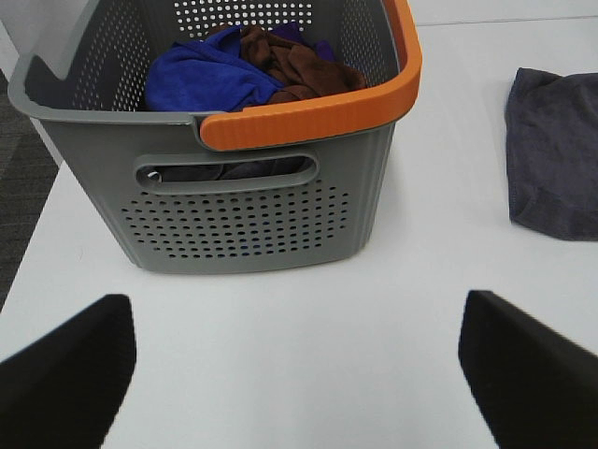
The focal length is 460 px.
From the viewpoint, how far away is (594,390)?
0.074m

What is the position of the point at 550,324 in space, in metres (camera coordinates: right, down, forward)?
(0.205, 0.097, 0.377)

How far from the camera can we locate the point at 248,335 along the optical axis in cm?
37.8

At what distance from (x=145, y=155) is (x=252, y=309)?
0.168 m

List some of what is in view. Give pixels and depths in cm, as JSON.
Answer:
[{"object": "brown cloth", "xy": [299, 65], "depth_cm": 47.3}, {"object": "blue cloth", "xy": [210, 79], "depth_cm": 48.1}]

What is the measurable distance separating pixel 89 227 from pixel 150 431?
0.692 feet

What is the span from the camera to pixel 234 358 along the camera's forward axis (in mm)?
366

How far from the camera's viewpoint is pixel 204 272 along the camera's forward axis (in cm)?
40.6

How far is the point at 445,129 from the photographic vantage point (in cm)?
53.5

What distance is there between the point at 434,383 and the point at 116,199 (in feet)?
0.885

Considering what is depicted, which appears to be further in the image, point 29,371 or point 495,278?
point 495,278

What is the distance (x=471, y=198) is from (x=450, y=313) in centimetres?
13.5

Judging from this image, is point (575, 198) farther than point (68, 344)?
Yes

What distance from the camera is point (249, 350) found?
1.213 feet

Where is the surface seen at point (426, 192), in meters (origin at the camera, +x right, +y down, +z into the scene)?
(0.133, -0.012, 0.474)

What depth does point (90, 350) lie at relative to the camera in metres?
0.096

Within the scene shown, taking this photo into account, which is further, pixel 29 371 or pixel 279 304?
pixel 279 304

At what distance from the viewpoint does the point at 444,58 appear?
0.631 meters
